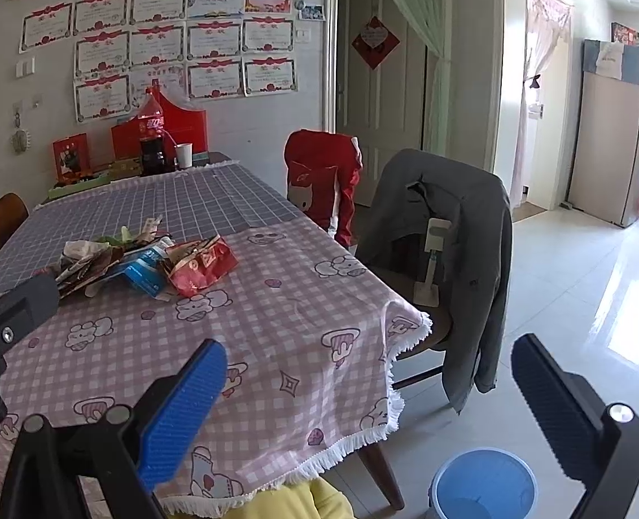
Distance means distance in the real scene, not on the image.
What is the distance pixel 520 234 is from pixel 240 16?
2.390 m

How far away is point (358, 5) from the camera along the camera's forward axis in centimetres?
219.3

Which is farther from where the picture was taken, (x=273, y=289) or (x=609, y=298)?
(x=609, y=298)

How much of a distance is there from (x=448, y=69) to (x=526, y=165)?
3.248 ft

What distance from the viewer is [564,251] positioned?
2.050m

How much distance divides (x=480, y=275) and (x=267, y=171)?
129.6 cm

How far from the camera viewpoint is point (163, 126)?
1224 mm

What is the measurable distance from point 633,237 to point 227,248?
3.351 metres

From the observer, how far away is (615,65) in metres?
1.917

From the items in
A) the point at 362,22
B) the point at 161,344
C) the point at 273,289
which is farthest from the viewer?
the point at 362,22

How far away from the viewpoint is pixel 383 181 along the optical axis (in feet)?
3.557

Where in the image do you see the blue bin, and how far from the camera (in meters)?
(483, 497), 0.678 meters

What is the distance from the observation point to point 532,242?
7.238 feet

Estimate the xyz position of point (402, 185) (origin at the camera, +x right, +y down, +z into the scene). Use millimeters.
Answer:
(250, -224, 1018)

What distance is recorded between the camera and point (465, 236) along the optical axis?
80.7 cm

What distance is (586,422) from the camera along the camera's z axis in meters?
0.057

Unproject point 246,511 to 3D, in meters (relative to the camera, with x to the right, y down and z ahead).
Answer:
(-0.099, 0.301, 0.331)

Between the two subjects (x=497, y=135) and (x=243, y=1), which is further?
(x=497, y=135)
